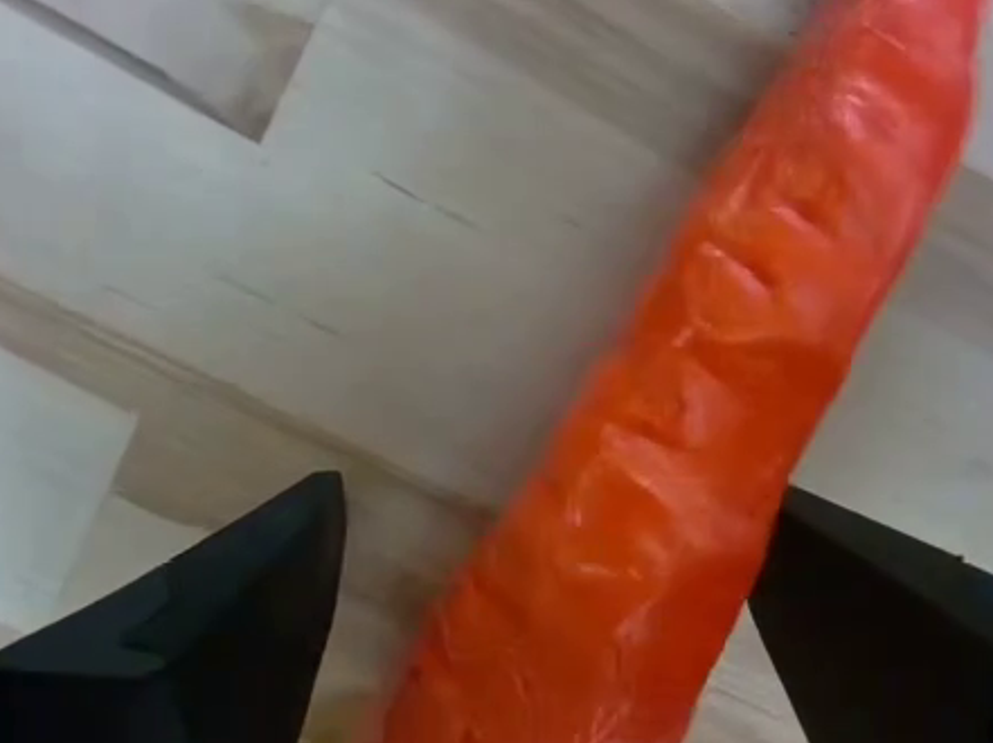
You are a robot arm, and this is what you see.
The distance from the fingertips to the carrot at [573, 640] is 1.3 in.
